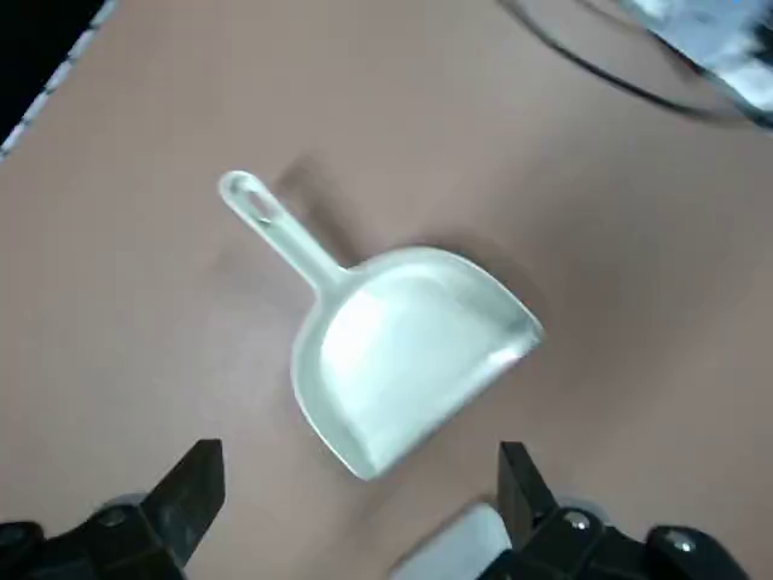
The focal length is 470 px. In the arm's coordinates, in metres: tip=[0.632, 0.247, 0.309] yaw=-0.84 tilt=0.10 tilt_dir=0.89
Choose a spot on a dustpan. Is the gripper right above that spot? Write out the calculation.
Dustpan: pixel (400, 352)
Spot straight below the gripper: (390, 338)
Offset right in the image ≈ 0.010 m
Offset up in the image ≈ -0.014 m
Image right, in the arm's axes = (cos(yaw), sin(yaw)) = (cos(-0.84), sin(-0.84)) = (0.667, -0.745)
Image up, in the arm's axes = (-sin(yaw), cos(yaw)) = (0.745, 0.667)
Move = offset right · image right + offset up · image up = 0.010 · (0.667, -0.745) + (-0.014) · (0.745, 0.667) = (-0.004, -0.017) m
New position = tip + move = (0.632, 0.247) + (-0.004, -0.017) = (0.628, 0.230) m
Distance to move = √((-0.004)² + (-0.017)²) = 0.017 m
Lined up (within 0.02 m)? 0.017 < 0.02, so yes
